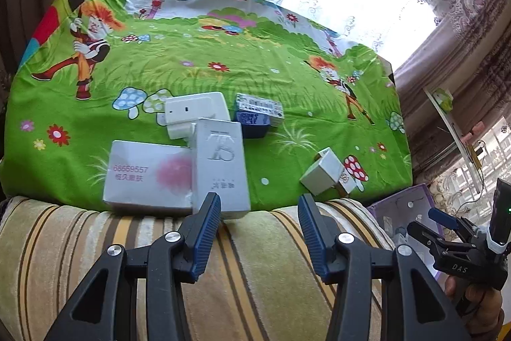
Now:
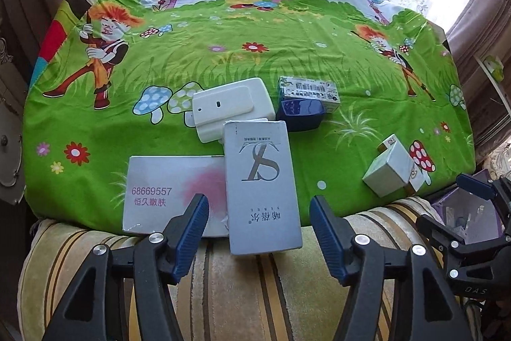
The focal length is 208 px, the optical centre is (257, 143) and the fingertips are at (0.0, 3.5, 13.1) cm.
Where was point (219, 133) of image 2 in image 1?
[185, 131]
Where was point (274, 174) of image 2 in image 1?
[230, 157]
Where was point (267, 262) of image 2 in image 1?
[222, 229]
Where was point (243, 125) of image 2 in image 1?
[210, 121]
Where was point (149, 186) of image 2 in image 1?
[129, 165]
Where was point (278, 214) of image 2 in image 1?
[232, 185]
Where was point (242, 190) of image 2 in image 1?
[206, 168]
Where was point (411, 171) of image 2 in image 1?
[341, 174]
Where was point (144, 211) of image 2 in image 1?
[123, 184]
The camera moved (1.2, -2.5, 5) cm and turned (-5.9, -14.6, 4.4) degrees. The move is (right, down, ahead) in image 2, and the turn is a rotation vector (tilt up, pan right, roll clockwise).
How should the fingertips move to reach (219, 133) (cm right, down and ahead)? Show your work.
Match in image 1: (185, 131)
Lens distortion: too large to triangulate
Depth by eye ≈ 20.5 cm
Right of the camera = (x - centre x) × depth / focal length = (219 - 257) × 20.5 / 208 = -3.7 cm
Down from the camera = (y - centre y) × depth / focal length = (133 - 143) × 20.5 / 208 = -1.0 cm
From the fingertips = (right, down, depth) - fingertips = (-3.7, -1.0, 20.5) - (0.0, 3.5, 13.1) = (-3.7, -4.5, 7.4) cm
Between the fingers? no
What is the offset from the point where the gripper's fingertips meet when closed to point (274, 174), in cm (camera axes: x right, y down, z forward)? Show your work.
Match in image 1: (230, 157)
Lens distortion: small
With the camera's turn undone = (230, 157) rotated by (5.9, 14.6, -4.4) degrees = (284, 135)
Shift in y = 135 - 174 = -39 px
Pixels from centre = 135 - 143 = -8 px
Depth = (focal length × move down - pixels from centre × move ahead) / shift = (208 × (-2.5) - (-8) × 5) / (-39) = (-520 - (-40)) / (-39) = -480 / (-39) = 12.3 cm
Right of the camera = (x - centre x) × depth / focal length = (274 - 257) × 12.3 / 208 = 1.0 cm
Down from the camera = (y - centre y) × depth / focal length = (174 - 143) × 12.3 / 208 = 1.8 cm
From the fingertips = (right, down, depth) - fingertips = (1.0, 1.8, 12.3) - (0.0, 3.5, 13.1) = (1.0, -1.7, -0.8) cm
Between the fingers? maybe
